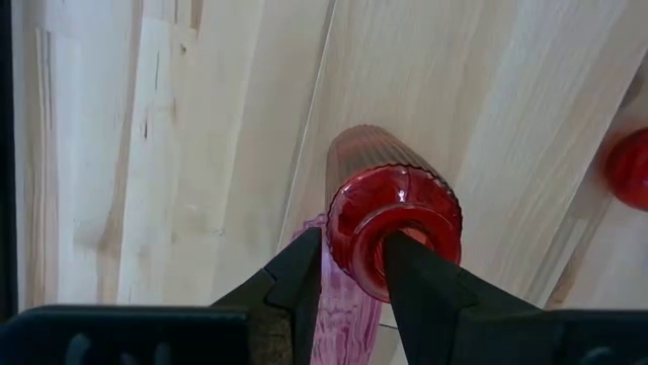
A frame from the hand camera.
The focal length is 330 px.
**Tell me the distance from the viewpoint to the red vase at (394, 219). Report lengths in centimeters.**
10.1

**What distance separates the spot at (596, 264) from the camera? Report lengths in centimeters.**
29.6

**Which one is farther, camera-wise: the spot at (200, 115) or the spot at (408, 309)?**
spot at (200, 115)

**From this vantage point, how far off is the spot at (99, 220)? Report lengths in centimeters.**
29.1

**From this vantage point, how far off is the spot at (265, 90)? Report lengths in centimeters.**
25.6

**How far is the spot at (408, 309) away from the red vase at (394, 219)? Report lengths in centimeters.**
2.8

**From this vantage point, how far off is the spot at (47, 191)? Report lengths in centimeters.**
28.3

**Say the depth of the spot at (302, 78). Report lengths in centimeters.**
25.2

